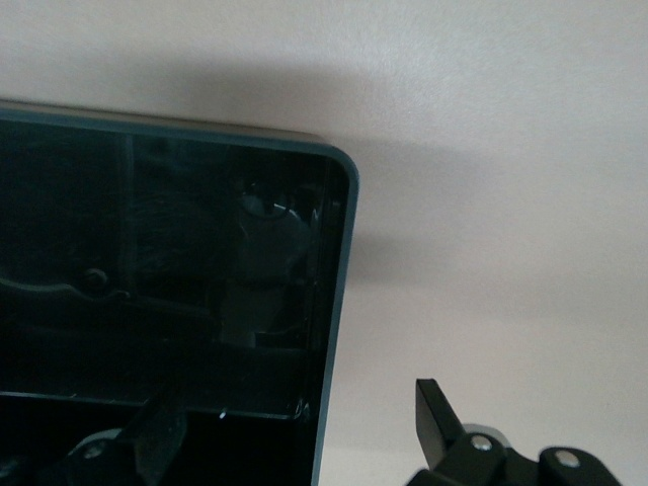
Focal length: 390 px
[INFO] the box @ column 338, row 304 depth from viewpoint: 0.201 m
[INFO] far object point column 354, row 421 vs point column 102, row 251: point column 354, row 421
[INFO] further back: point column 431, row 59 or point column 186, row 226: point column 186, row 226
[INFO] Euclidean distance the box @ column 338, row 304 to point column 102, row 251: 0.176 m
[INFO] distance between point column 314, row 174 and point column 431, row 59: 0.094 m
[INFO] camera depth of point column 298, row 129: 0.237 m
